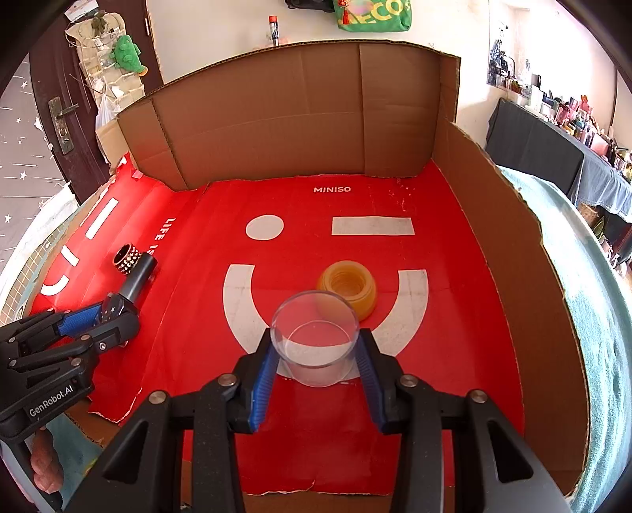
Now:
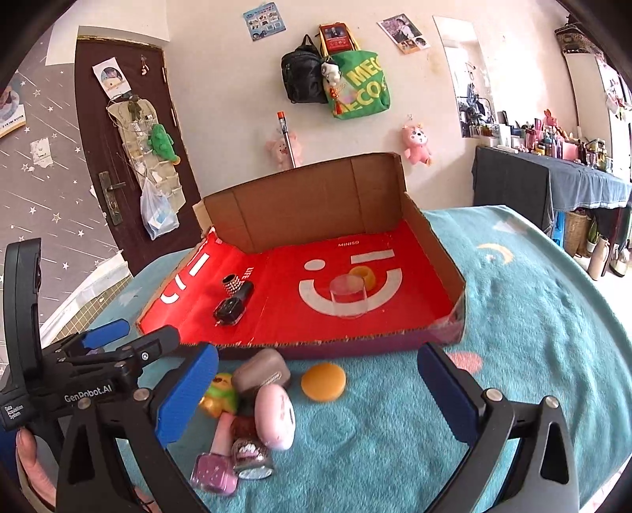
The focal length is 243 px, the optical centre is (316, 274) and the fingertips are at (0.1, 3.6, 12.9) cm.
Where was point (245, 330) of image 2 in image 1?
[132, 362]
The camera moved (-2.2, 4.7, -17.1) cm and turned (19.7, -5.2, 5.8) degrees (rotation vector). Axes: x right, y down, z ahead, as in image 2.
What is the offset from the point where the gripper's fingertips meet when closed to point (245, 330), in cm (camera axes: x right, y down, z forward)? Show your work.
Match in image 1: (132, 362)
Lens distortion: too large to triangulate
Depth ≈ 27.7 cm
Right of the camera ≈ -8.6 cm
Down from the camera ≈ 6.8 cm
From the fingertips = (right, down, depth) - fingertips = (-8.6, 6.8, 27.7) - (0.1, 3.6, 12.9) = (-8.7, 3.2, 14.8) cm
Between the fingers? no
